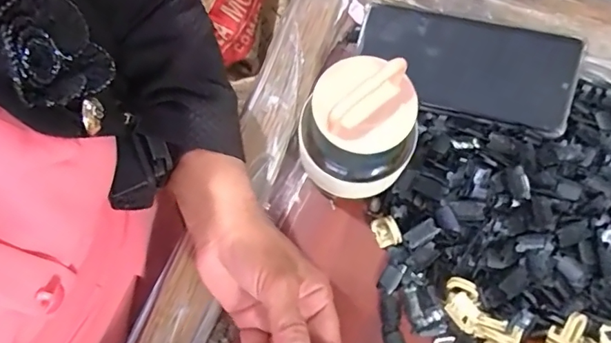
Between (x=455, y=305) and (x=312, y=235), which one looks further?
(x=312, y=235)

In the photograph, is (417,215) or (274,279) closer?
(274,279)

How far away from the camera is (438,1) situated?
1.266 feet

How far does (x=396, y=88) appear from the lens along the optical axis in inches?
10.98

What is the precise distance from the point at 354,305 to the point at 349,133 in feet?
0.47

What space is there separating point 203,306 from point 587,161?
29.7 cm

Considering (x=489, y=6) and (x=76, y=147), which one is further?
(x=489, y=6)

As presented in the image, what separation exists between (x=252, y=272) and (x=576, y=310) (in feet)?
0.73

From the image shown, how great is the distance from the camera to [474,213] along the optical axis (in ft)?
1.11

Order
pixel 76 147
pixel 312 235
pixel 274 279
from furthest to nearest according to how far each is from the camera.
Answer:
pixel 312 235 → pixel 274 279 → pixel 76 147

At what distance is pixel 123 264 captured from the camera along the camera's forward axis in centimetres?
35.3

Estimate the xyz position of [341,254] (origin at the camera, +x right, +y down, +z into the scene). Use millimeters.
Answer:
(27, 63, 366)

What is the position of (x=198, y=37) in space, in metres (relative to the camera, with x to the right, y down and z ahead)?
(-0.075, -0.095, 0.341)

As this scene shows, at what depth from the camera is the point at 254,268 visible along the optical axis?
0.28 metres

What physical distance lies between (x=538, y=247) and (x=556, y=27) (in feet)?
0.57

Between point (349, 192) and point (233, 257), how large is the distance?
9.2 cm

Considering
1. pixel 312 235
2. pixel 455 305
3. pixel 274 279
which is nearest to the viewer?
pixel 274 279

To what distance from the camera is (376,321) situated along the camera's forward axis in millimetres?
351

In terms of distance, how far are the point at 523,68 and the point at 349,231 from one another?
7.09 inches

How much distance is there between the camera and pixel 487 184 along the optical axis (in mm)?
342

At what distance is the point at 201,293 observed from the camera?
339 millimetres

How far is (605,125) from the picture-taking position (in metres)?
0.36

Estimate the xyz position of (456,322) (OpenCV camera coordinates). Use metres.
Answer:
(0.105, 0.105, 0.336)
